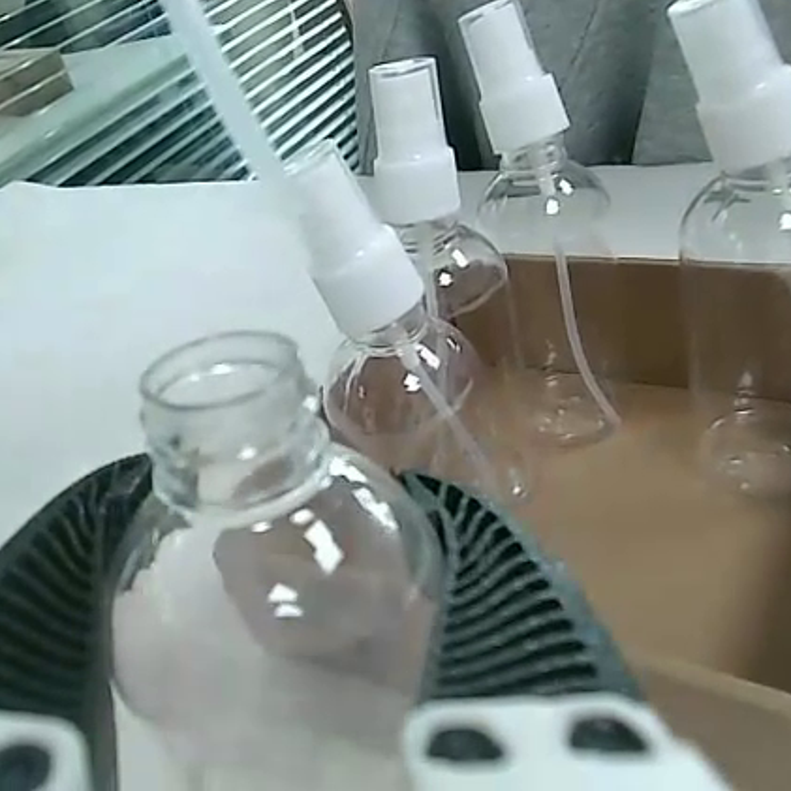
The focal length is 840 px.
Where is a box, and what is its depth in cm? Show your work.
Position in the image: (12, 81)
Endpoints: (11, 52), (13, 116)
Apparent span = √((13 − 11)² + (116 − 52)²) = 64 px
Real span ≈ 6.7 cm
Distance = focal length × real span / apparent span = 840 × 6.7 / 64 = 87.9 cm
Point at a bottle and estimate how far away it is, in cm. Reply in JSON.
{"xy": [767, 245], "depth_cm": 21.0}
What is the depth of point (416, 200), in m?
0.220
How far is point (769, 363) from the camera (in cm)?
23.7
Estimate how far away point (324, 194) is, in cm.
17.7
